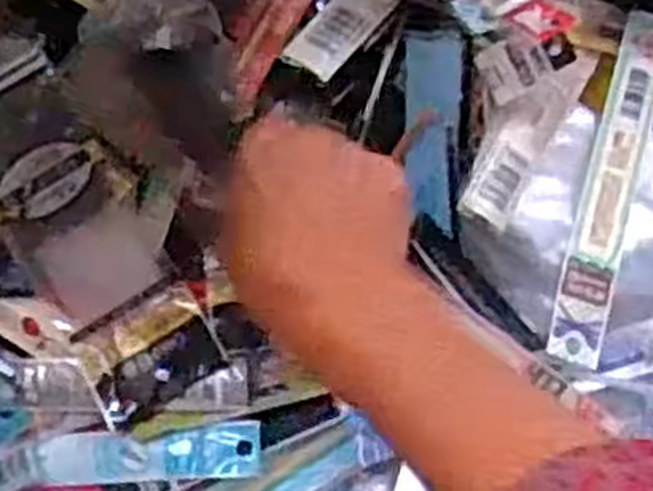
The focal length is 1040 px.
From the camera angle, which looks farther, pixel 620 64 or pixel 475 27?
pixel 620 64

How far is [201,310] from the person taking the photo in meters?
0.498

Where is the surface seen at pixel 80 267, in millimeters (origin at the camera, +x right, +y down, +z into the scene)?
(-119, 11, 496)

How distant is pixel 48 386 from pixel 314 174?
0.181 metres

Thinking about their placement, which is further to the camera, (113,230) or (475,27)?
(113,230)

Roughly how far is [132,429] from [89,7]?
203 millimetres

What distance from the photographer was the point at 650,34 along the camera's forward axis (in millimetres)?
528

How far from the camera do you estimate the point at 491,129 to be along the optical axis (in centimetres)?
49.7

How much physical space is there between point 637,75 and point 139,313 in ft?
0.879

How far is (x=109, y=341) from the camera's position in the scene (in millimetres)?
496

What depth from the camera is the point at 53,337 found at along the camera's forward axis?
495 millimetres

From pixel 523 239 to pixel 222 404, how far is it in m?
0.161

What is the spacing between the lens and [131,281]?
505 millimetres

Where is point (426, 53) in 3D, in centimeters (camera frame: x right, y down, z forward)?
(4.6, -8.9, 48.8)

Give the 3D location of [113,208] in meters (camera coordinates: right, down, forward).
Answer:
(-0.104, -0.018, 0.502)

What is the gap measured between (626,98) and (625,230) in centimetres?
6.5

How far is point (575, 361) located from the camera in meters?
0.488

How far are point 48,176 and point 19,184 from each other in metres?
0.015

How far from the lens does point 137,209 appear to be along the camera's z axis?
20.21 inches

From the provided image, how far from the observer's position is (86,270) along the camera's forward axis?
49.7 cm
